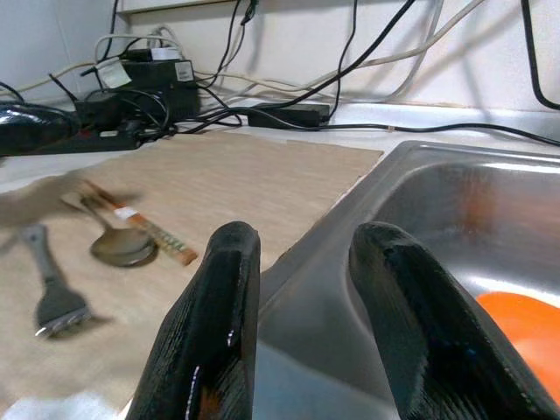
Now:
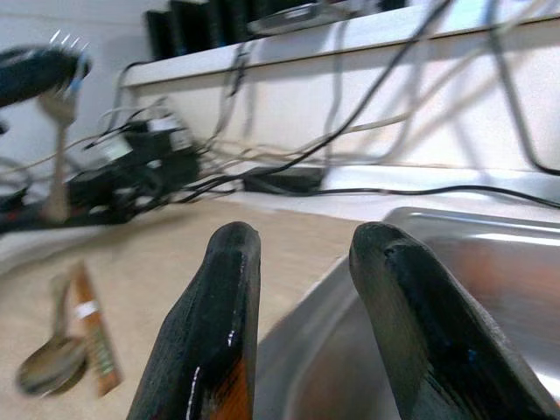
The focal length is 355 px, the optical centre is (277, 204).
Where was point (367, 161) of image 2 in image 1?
[375, 99]
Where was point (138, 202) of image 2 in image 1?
[145, 131]
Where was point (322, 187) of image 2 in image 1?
[331, 123]
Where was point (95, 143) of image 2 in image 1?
[91, 70]
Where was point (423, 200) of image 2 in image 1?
[428, 136]
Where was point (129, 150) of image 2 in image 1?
[129, 79]
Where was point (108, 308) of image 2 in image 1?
[148, 212]
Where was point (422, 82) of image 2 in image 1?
[438, 18]
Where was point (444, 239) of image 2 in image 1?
[452, 167]
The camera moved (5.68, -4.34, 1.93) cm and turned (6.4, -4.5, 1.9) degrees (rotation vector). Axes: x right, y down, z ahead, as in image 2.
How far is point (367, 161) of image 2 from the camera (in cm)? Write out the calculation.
Match in image 1: (375, 99)
Lens distortion: small
With the camera's turn undone = (375, 99) rotated by (-6.4, 4.5, -1.9) degrees = (400, 135)
Shift in x = 400 - 367 = 33 px
Pixels from centre = 400 - 277 = 123 px
Depth = (focal length * move right - pixels from centre * move ahead) / shift = (355 * 5.68 - 123 * 1.93) / 33 = (2016.4 - 237.39) / 33 = 1779.01 / 33 = 53.9 cm
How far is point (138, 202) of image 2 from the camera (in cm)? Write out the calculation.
Match in image 1: (145, 131)
Lens distortion: small
With the camera's turn undone = (145, 131) rotated by (-6.4, 4.5, -1.9) degrees = (176, 177)
Shift in x = 176 - 138 = 38 px
Pixels from centre = 176 - 277 = -101 px
Depth = (focal length * move right - pixels from centre * move ahead) / shift = (355 * 5.68 - (-101) * 1.93) / 38 = (2016.4 - (-194.93)) / 38 = 2211.33 / 38 = 58.2 cm
